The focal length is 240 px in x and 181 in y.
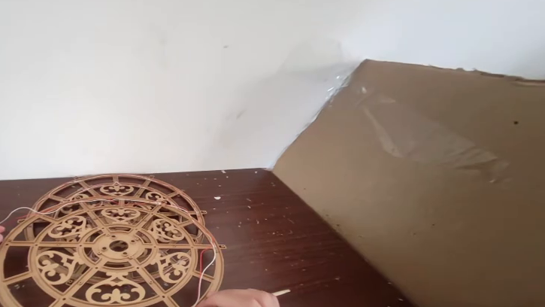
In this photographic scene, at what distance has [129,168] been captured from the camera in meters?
0.397

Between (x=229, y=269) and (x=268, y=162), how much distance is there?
0.344 metres

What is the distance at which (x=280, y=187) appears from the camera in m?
0.556

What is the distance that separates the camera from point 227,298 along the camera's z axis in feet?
0.619

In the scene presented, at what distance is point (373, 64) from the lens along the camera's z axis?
0.498 m

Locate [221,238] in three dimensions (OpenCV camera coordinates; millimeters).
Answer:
(-64, 166, 351)

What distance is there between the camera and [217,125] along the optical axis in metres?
0.444

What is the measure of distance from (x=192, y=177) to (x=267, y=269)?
25.5 cm

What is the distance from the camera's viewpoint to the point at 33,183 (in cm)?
28.9

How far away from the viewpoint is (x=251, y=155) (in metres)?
0.550

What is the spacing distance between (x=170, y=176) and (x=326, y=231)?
0.305 meters

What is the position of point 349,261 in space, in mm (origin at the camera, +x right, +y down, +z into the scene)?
(121, 224, 426)

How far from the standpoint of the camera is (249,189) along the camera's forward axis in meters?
0.506

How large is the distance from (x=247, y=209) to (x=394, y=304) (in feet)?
0.847

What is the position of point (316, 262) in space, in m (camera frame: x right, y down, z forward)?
(0.071, 0.215, 0.389)

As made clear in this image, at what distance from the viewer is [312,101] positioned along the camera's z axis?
519 mm
